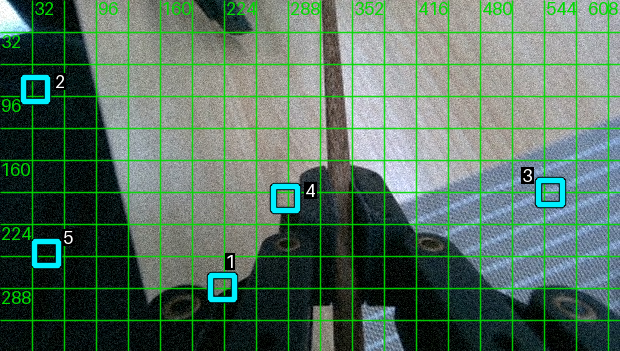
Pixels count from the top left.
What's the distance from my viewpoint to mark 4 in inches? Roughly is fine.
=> 7 inches.
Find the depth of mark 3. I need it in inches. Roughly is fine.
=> 7 inches.
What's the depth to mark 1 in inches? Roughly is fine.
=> 7 inches.
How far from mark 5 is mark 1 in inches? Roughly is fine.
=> 5 inches.
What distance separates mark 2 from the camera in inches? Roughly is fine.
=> 10 inches.
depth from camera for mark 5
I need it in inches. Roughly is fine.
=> 8 inches.
